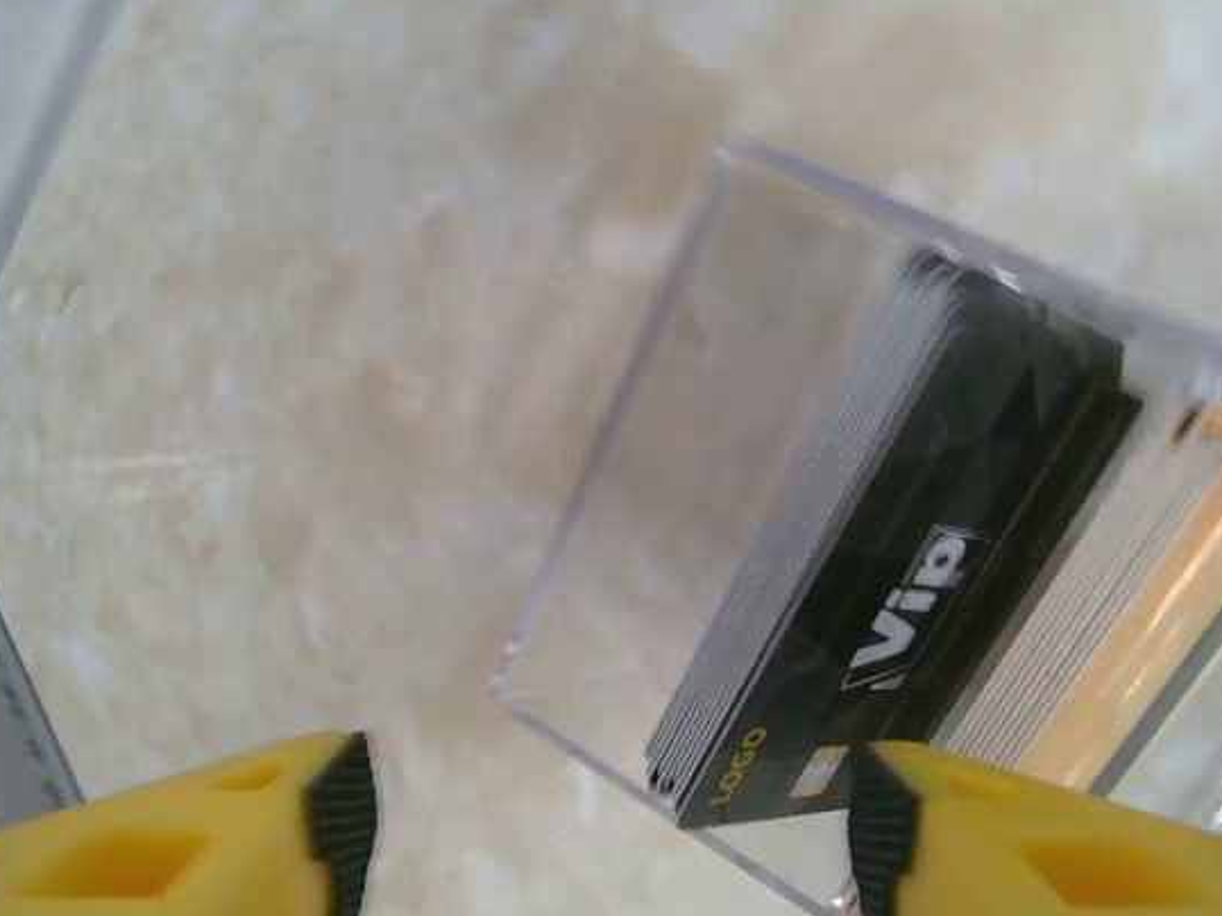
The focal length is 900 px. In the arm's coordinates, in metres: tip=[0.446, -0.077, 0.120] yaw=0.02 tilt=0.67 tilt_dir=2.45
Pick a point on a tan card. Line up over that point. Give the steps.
Tan card: pixel (1191, 586)
Going straight down, the gripper lands at: (751, 691)
Error right in the picture ≈ 0.052 m
Error up in the picture ≈ 0.018 m
Picture right, in the arm's axes = (cos(yaw), sin(yaw)) = (cos(0.02), sin(0.02)) = (1.000, 0.020)
Picture up, in the arm's axes = (-sin(yaw), cos(yaw)) = (-0.020, 1.000)
Move = error right × picture right + error up × picture up = 0.052 × (1.000, 0.020) + 0.018 × (-0.020, 1.000) = (0.052, 0.019) m
Goal = tip + move = (0.446, -0.077) + (0.052, 0.019) = (0.498, -0.058) m
Distance to move = √(0.052² + 0.019²) = 0.055 m
Lined up before moving (within 0.02 m)? 0.055 ≥ 0.02, so no
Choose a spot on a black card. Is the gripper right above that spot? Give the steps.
Black card: pixel (894, 586)
Going straight down, the gripper lands at: (751, 691)
Error right in the picture ≈ 0.015 m
Error up in the picture ≈ 0.015 m
Picture right, in the arm's axes = (cos(yaw), sin(yaw)) = (cos(0.02), sin(0.02)) = (1.000, 0.020)
Picture up, in the arm's axes = (-sin(yaw), cos(yaw)) = (-0.020, 1.000)
Move = error right × picture right + error up × picture up = 0.015 × (1.000, 0.020) + 0.015 × (-0.020, 1.000) = (0.015, 0.015) m
Goal = tip + move = (0.446, -0.077) + (0.015, 0.015) = (0.461, -0.062) m
Distance to move = √(0.015² + 0.015²) = 0.021 m
Lined up (within 0.02 m)? 0.021 ≥ 0.02, so no
